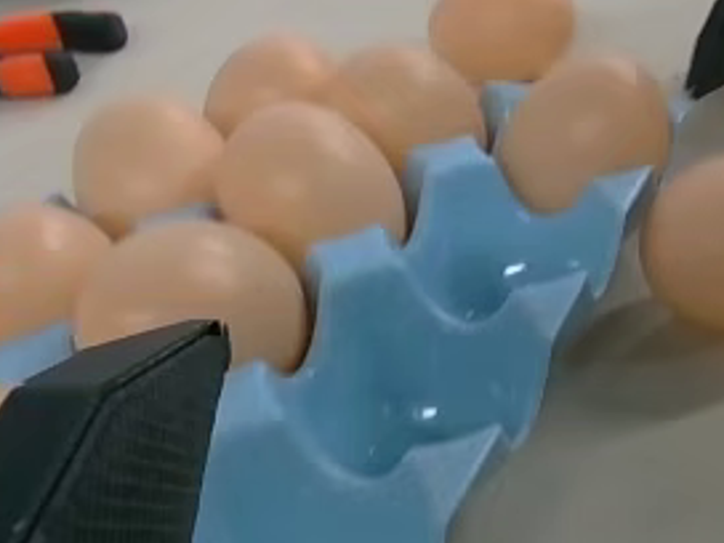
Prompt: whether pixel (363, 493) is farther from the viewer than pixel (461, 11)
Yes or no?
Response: No

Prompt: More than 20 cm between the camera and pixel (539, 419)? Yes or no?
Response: Yes

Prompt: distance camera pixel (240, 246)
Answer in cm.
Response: 22.7 cm

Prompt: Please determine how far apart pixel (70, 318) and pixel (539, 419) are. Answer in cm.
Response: 10.7 cm

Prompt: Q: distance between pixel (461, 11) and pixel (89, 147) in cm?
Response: 11.2 cm

